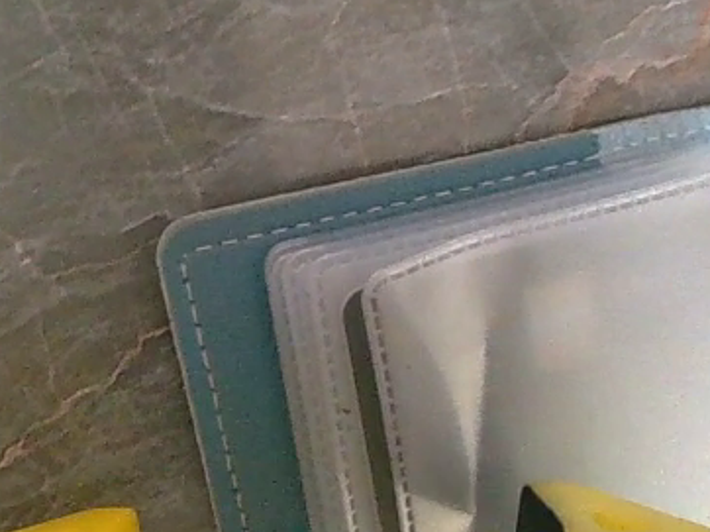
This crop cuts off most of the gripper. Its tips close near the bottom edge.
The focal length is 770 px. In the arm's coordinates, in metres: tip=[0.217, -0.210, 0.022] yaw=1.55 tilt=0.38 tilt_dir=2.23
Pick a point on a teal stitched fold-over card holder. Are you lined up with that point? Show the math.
Teal stitched fold-over card holder: at (214, 413)
Where the gripper would land: (313, 495)
Error right in the picture ≈ -0.011 m
Error up in the picture ≈ 0.010 m
Picture right, in the arm's axes = (cos(yaw), sin(yaw)) = (cos(1.55), sin(1.55)) = (0.021, 1.000)
Picture up, in the arm's axes = (-sin(yaw), cos(yaw)) = (-1.000, 0.021)
Move = error right * picture right + error up * picture up = -0.011 * (0.021, 1.000) + 0.010 * (-1.000, 0.021) = (-0.010, -0.011) m
New position = tip + move = (0.217, -0.210) + (-0.010, -0.011) = (0.207, -0.221) m
Distance to move = sqrt((-0.010)^2 + (-0.011)^2) = 0.015 m
Lined up (within 0.02 m)? 0.015 < 0.02, so yes
